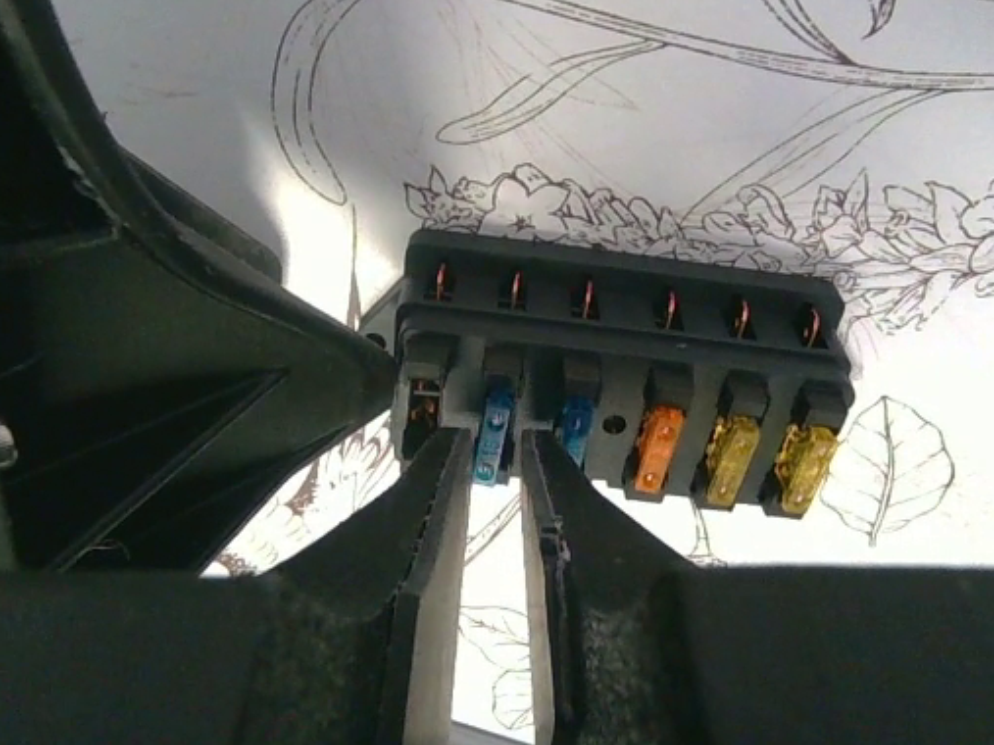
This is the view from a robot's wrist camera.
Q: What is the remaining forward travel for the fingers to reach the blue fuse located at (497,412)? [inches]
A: 0.3 in
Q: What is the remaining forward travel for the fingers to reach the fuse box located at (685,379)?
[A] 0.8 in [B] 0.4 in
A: B
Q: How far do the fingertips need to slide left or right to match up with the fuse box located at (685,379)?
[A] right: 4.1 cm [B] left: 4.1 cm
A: A
